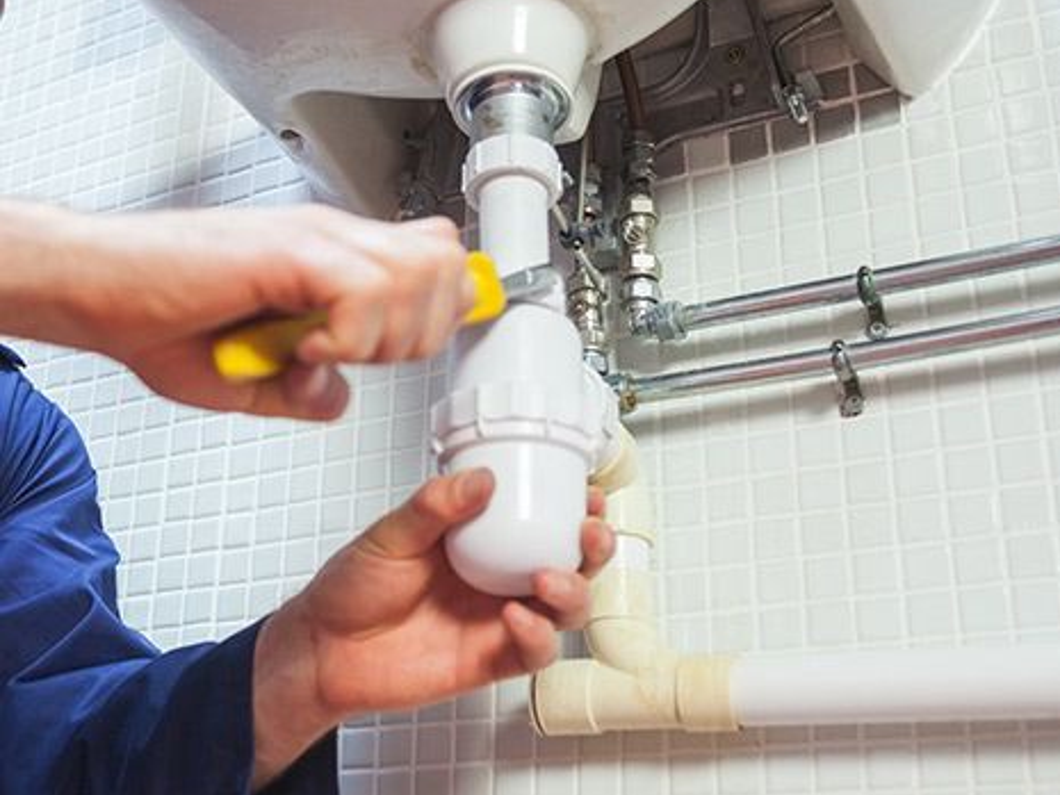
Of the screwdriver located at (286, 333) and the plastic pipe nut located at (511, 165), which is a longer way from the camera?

It's the plastic pipe nut.

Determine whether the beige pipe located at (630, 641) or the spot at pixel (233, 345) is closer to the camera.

The spot at pixel (233, 345) is nearer.

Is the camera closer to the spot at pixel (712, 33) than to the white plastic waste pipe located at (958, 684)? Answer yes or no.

No.

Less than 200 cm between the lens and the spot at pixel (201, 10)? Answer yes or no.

Yes.

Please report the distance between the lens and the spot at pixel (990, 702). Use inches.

I'd say 42.8 in.

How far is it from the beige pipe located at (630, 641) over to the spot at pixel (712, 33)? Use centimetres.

I get 42.9 cm.

